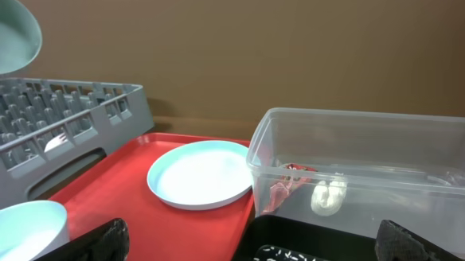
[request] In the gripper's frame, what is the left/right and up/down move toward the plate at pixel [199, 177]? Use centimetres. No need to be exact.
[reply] The gripper should go 9 centimetres to the left and 17 centimetres down.
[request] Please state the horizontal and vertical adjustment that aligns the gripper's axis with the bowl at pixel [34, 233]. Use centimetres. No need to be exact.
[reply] Aligning the claw with the bowl at pixel [34, 233] in gripper coordinates takes 27 centimetres to the left and 17 centimetres down.
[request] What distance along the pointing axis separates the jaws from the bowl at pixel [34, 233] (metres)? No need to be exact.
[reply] I'd say 0.16 metres.
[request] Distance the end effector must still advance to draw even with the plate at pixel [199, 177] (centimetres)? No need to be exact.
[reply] 30 centimetres more.
